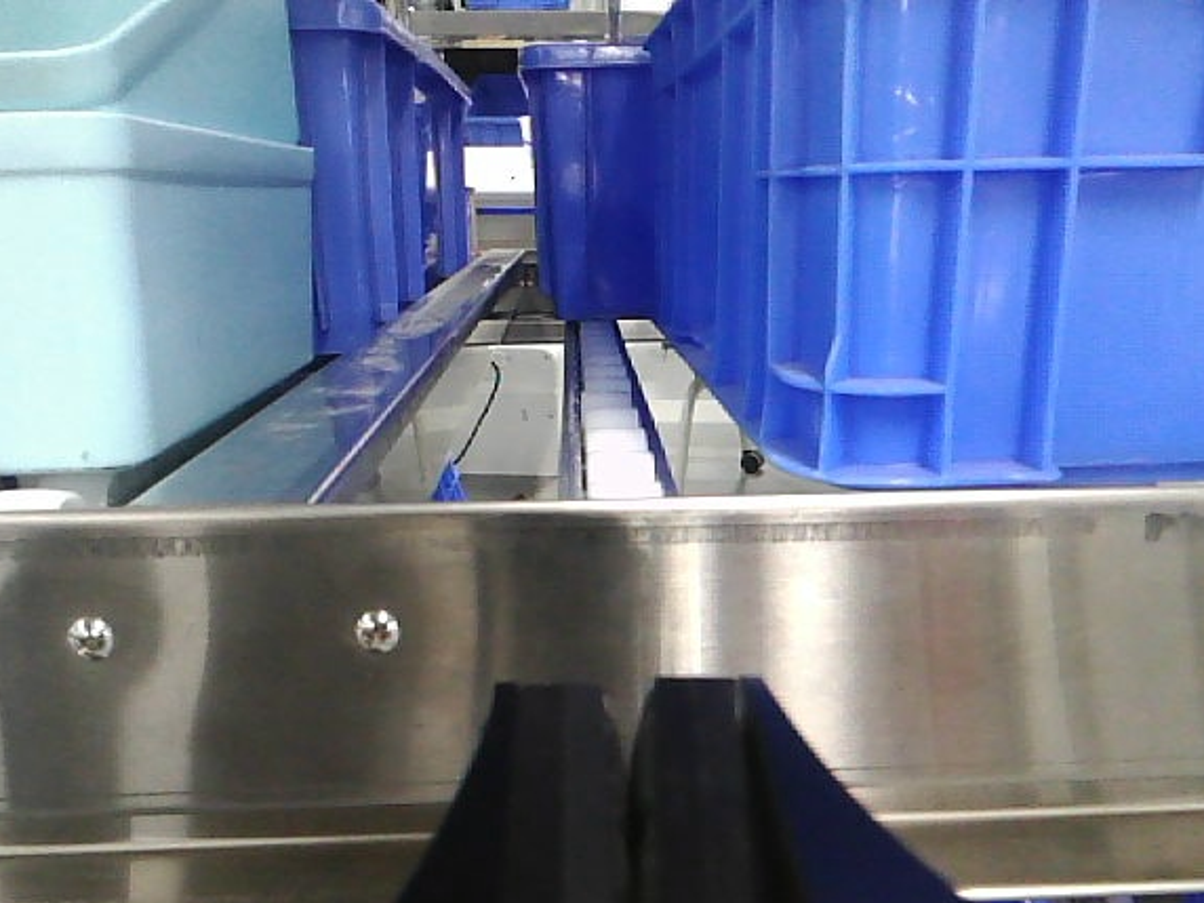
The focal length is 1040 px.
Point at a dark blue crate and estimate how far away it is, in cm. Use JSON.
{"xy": [379, 99], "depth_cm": 54.3}
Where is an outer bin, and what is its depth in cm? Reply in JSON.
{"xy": [590, 104], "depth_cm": 65.9}
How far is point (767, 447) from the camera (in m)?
0.30
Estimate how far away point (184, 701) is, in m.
0.21
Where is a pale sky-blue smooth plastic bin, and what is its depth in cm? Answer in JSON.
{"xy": [127, 253], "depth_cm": 29.6}
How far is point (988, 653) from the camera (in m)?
0.22
